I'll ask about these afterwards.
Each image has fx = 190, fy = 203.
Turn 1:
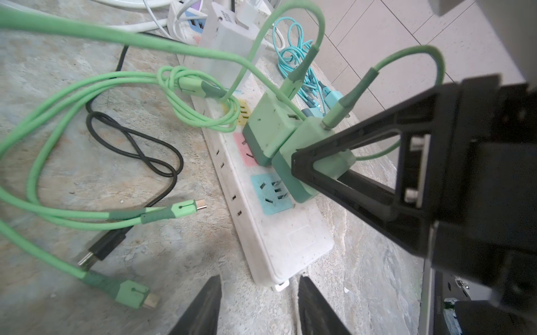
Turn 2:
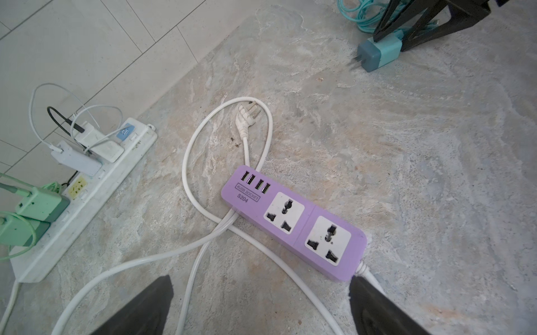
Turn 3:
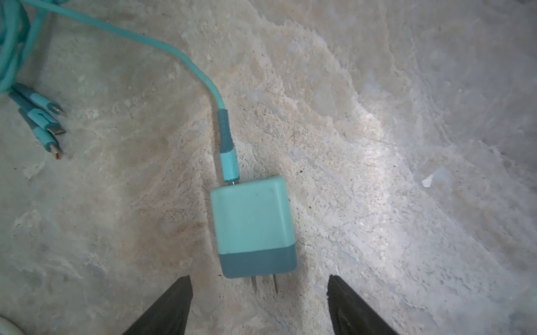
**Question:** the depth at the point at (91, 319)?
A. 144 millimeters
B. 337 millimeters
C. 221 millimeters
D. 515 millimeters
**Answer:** A

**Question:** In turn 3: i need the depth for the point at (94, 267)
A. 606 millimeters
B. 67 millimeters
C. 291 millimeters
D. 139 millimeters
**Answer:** D

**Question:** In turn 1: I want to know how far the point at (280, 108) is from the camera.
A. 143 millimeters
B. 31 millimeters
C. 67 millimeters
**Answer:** A

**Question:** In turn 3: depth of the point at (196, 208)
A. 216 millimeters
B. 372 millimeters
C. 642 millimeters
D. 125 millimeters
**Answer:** D

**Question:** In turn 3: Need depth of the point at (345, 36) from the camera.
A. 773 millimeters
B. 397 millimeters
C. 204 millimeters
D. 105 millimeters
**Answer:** D

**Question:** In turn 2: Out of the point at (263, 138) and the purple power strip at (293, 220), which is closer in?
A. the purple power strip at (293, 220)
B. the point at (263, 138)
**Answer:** A

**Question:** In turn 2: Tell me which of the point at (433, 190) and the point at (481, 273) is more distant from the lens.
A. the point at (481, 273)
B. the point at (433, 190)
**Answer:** B

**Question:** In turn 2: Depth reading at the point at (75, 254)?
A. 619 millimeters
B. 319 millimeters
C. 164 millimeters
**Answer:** B

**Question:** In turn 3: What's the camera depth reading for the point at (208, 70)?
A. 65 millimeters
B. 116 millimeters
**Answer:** B

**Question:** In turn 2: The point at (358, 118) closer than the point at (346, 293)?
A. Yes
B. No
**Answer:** B

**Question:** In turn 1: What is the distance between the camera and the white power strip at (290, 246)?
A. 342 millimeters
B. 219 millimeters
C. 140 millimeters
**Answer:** C

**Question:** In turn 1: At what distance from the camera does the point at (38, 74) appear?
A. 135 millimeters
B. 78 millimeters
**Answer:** A

